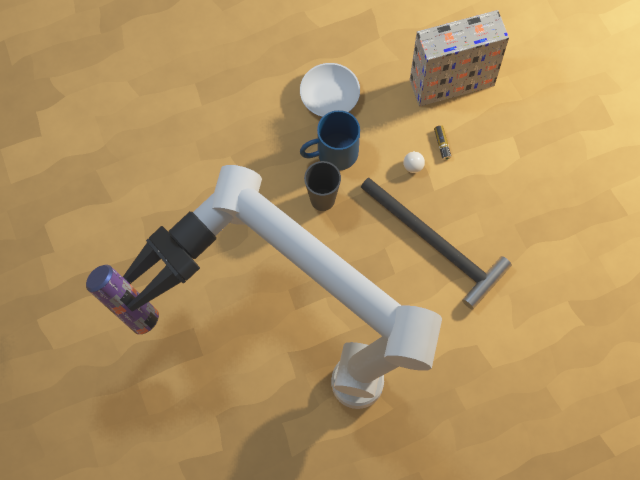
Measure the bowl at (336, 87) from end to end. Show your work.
Actual size ≈ 11.3 cm
Opposite edges: (300, 94), (358, 83)
Size in pixels = √((358 − 300)² + (94 − 83)²) = 59 px
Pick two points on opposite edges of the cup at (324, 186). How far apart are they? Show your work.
Actual size ≈ 5.9 cm
Opposite edges: (306, 186), (338, 186)
Size in pixels = 338 − 306 = 32 px
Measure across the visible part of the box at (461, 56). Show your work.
Actual size ≈ 18.8 cm
Opposite edges: (411, 70), (506, 44)
Size in pixels = √((506 − 411)² + (70 − 44)²) = 98 px
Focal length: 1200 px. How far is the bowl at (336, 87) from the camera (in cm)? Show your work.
Depth = focal length × actual size ÷ size in pixels = 1200 × 11.3 ÷ 59 = 229.8 cm
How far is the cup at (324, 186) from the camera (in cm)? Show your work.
Depth = focal length × actual size ÷ size in pixels = 1200 × 5.9 ÷ 32 = 221.2 cm
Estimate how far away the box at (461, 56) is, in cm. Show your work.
Depth = focal length × actual size ÷ size in pixels = 1200 × 18.8 ÷ 98 = 230.2 cm
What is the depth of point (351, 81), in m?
2.300
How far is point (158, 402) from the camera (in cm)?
211.7
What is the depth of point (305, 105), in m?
2.272
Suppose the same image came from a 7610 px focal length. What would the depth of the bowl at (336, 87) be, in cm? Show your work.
Depth = focal length × actual size ÷ size in pixels = 7610 × 11.3 ÷ 59 = 1457.5 cm
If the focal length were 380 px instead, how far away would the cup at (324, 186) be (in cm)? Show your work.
Depth = focal length × actual size ÷ size in pixels = 380 × 5.9 ÷ 32 = 70.1 cm
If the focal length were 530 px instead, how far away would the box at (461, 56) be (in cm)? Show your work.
Depth = focal length × actual size ÷ size in pixels = 530 × 18.8 ÷ 98 = 101.7 cm
